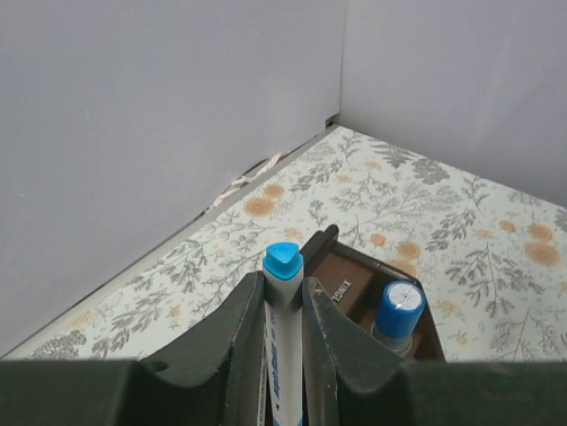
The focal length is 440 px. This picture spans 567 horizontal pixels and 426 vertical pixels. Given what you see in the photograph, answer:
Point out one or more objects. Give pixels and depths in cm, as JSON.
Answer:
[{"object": "white blue-capped pen", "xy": [285, 346], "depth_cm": 16.1}]

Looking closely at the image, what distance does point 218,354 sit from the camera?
0.081 meters

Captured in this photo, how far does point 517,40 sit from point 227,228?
445mm

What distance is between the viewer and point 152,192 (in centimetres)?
53.4

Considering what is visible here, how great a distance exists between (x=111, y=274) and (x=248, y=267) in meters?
0.166

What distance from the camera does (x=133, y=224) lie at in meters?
0.527

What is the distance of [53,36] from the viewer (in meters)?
0.373

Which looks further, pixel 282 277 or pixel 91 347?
pixel 91 347

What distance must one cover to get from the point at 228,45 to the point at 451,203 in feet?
1.164

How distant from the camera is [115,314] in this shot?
1.502 feet

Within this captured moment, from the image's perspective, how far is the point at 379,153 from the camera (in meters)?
0.695

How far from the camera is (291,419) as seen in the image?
0.606ft

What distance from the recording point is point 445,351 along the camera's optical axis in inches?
16.63

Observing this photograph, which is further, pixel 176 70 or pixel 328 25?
pixel 328 25

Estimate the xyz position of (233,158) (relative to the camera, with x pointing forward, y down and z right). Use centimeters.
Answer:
(63.5, -7.7, -7.0)

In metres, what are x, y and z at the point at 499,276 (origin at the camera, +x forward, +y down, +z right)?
(0.496, 0.073, 0.247)

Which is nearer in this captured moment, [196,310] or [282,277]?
[282,277]
